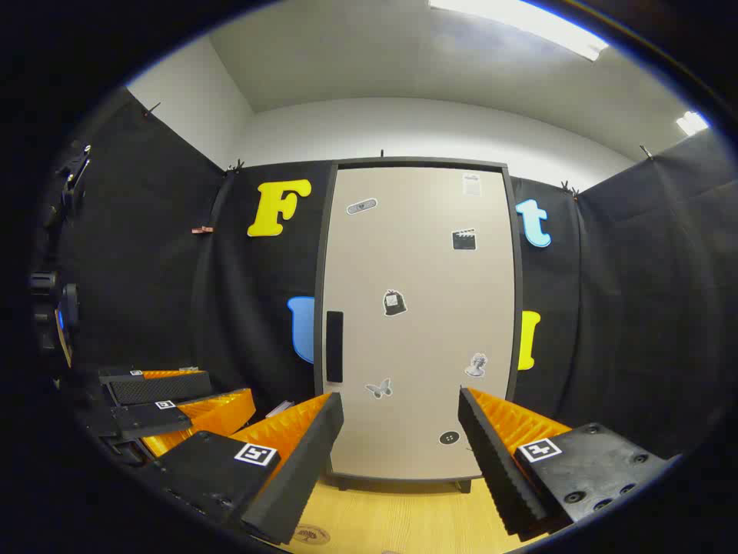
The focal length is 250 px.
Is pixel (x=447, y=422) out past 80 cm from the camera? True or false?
False
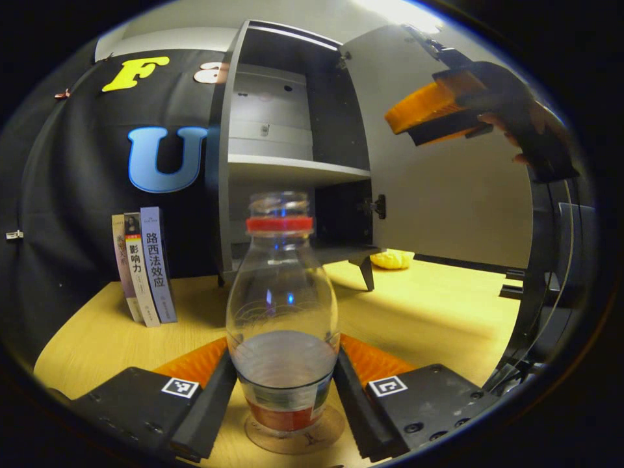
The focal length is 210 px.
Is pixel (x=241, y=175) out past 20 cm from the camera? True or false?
True
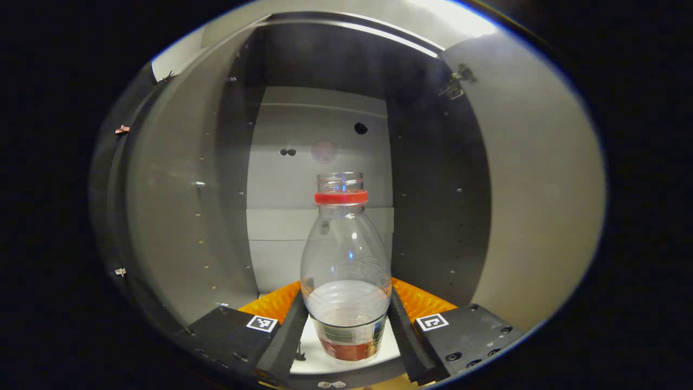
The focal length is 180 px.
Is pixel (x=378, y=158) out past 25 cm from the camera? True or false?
True
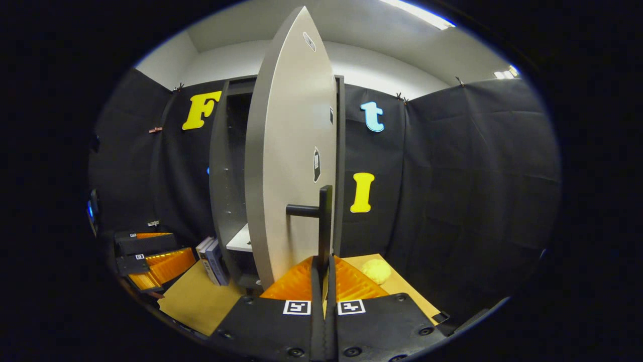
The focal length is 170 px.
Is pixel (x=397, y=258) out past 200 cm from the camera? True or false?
False
